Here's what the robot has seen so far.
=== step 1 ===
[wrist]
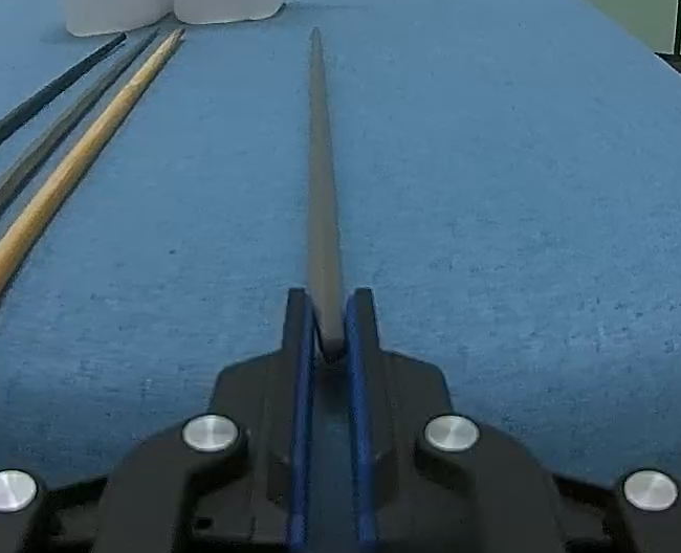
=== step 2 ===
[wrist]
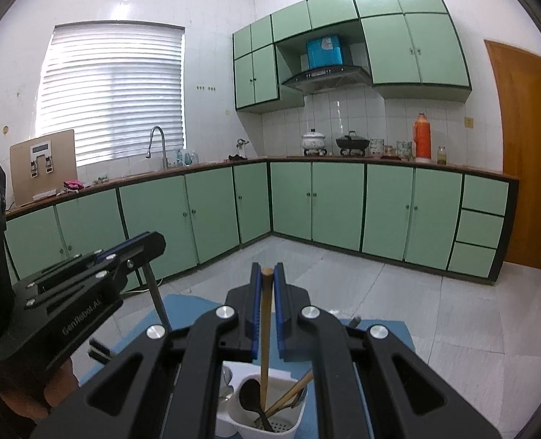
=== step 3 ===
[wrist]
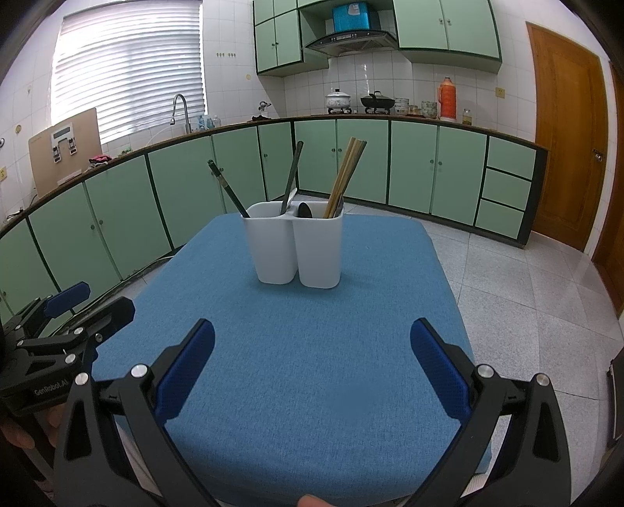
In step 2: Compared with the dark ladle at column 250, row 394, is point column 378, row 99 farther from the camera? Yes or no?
Yes.

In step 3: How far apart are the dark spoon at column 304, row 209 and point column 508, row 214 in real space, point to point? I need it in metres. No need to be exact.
1.65m.

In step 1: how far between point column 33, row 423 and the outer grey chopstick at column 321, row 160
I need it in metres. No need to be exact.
0.11m.

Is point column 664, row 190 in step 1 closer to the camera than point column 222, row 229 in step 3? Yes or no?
Yes.

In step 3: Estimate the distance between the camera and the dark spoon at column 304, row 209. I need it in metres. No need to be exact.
0.37m.

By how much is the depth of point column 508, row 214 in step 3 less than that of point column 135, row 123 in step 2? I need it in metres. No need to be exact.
0.26m.

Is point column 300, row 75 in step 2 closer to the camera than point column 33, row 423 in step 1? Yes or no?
No.

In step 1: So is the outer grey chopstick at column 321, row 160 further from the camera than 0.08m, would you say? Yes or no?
Yes.

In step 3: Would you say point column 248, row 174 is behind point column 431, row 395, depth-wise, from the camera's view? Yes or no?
Yes.

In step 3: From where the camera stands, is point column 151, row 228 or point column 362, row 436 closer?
Point column 362, row 436.

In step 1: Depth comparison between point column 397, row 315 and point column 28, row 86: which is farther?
Point column 28, row 86.

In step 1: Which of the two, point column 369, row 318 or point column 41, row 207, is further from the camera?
Point column 41, row 207.

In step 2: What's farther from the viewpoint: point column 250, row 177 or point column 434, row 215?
Point column 250, row 177.

